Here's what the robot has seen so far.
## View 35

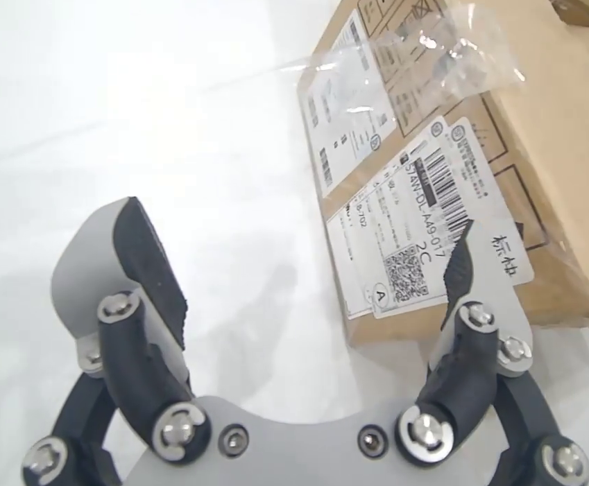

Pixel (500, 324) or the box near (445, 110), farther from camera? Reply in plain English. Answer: Comparing the box near (445, 110) and pixel (500, 324), the more distant object is the box near (445, 110).
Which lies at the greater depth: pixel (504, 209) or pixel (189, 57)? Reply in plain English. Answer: Of pixel (504, 209) and pixel (189, 57), the camera is farther from pixel (189, 57).
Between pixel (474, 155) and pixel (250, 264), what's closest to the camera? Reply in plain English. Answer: Comparing pixel (474, 155) with pixel (250, 264), the nearer to the camera is pixel (474, 155).
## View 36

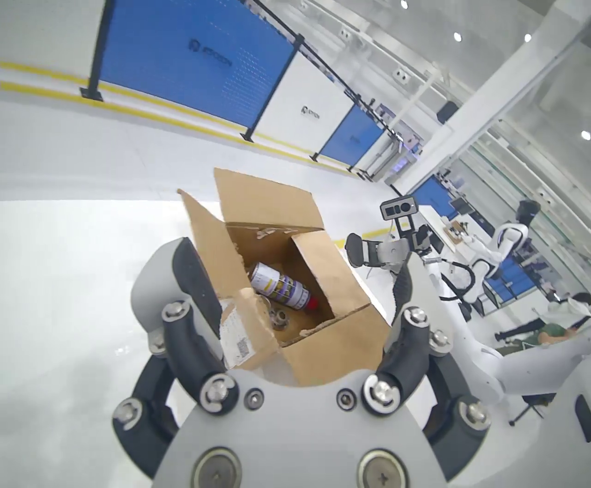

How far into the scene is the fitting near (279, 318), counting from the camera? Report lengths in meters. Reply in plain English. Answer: The fitting near (279, 318) is at a depth of 0.522 metres.
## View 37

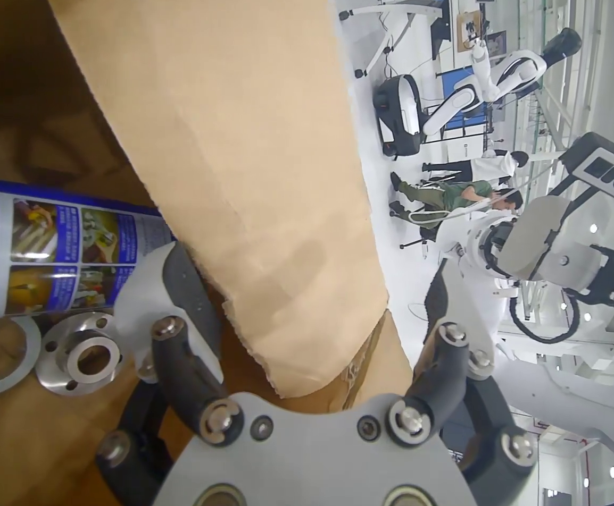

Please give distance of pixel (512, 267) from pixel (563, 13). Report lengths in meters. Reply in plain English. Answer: A string stretched from pixel (512, 267) to pixel (563, 13) would measure 6.749 metres.
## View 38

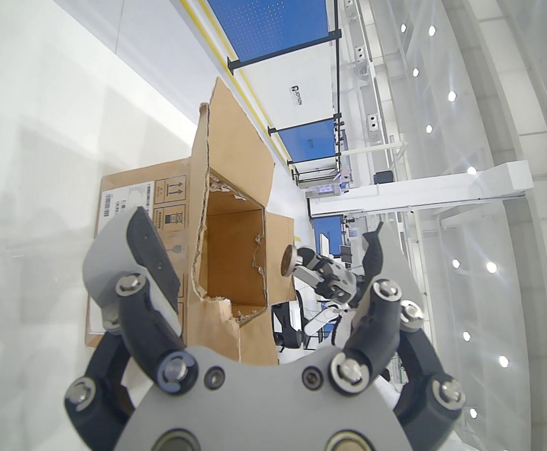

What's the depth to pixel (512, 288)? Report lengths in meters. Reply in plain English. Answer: Judging by eye, pixel (512, 288) is 4.534 metres from the camera.
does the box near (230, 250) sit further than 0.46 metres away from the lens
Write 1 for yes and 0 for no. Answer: 1
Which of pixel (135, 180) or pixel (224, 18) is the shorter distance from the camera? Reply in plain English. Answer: Between pixel (224, 18) and pixel (135, 180), the nearer to the camera turns out to be pixel (135, 180).
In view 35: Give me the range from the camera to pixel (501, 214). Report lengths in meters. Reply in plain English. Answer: Pixel (501, 214) is at a depth of 0.128 metres.
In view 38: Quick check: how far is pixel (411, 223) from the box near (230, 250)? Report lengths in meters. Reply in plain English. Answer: Taking depth into account, pixel (411, 223) and the box near (230, 250) are 7.147 metres apart.
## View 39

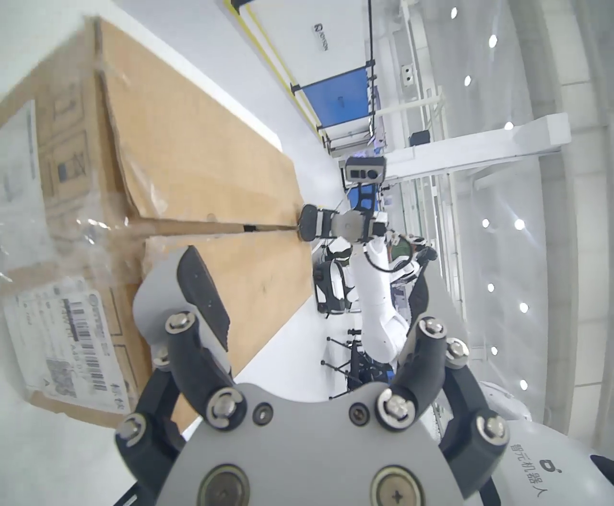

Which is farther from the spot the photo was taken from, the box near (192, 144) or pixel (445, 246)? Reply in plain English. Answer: Ranking the box near (192, 144) and pixel (445, 246) by depth, the farther comes out as pixel (445, 246).
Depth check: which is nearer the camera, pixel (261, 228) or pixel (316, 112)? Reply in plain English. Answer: Of pixel (261, 228) and pixel (316, 112), nearest the camera position is pixel (261, 228).
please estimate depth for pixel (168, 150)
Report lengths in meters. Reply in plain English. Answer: Looking through the camera, pixel (168, 150) is about 0.144 metres away.
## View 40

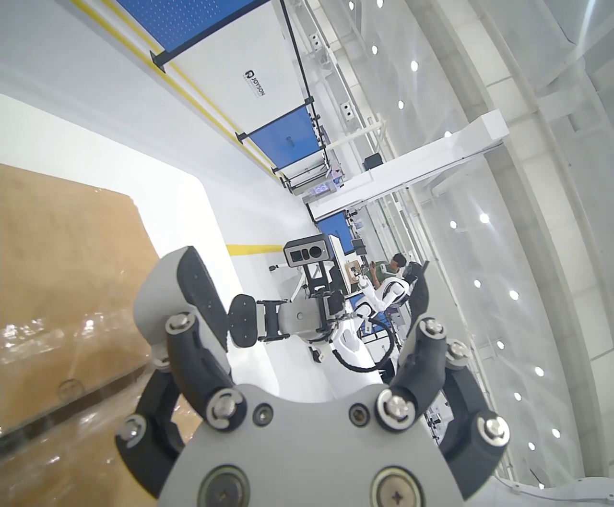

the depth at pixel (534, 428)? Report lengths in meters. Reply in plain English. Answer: In camera coordinates, pixel (534, 428) has a depth of 5.356 metres.
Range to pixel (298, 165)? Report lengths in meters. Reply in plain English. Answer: The estimated depth of pixel (298, 165) from the camera is 4.542 metres.
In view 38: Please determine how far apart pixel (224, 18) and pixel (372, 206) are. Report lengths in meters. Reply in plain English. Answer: Going straight from pixel (224, 18) to pixel (372, 206) covers 4.934 metres.
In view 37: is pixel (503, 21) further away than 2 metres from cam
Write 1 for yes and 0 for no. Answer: 1
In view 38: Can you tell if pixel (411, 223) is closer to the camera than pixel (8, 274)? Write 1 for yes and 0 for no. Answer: 0
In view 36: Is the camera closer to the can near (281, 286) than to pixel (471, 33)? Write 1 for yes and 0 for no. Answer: 1
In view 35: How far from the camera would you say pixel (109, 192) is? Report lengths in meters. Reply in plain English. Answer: The distance between the lens and pixel (109, 192) is 0.214 metres.
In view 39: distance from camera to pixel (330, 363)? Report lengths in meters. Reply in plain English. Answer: The camera is separated from pixel (330, 363) by 3.264 metres.
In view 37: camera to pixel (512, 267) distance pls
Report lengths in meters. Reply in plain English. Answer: Relative to the camera, pixel (512, 267) sits at a depth of 0.167 metres.
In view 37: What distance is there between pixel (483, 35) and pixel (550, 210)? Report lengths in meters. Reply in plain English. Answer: From pixel (483, 35) to pixel (550, 210) it is 2.462 metres.
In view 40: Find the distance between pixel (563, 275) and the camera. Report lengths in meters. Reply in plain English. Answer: From the lens, pixel (563, 275) is about 3.905 metres away.
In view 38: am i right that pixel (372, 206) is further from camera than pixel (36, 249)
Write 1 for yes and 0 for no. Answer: 1
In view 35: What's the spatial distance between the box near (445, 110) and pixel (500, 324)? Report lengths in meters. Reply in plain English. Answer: The segment joining the box near (445, 110) and pixel (500, 324) has a length of 0.104 metres.
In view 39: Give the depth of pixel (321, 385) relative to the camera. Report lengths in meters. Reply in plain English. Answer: The distance from the camera to pixel (321, 385) comes out to 2.799 metres.
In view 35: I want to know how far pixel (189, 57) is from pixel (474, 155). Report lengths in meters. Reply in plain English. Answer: Pixel (189, 57) and pixel (474, 155) sit about 0.246 metres from each other.
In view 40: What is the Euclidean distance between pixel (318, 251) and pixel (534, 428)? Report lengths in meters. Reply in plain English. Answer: The direct distance between pixel (318, 251) and pixel (534, 428) works out to 8.968 metres.
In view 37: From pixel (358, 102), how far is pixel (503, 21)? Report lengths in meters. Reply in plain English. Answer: From pixel (358, 102) to pixel (503, 21) it is 4.976 metres.
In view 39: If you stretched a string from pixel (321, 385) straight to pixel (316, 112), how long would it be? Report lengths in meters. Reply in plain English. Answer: The distance of pixel (321, 385) from pixel (316, 112) is about 4.137 metres.
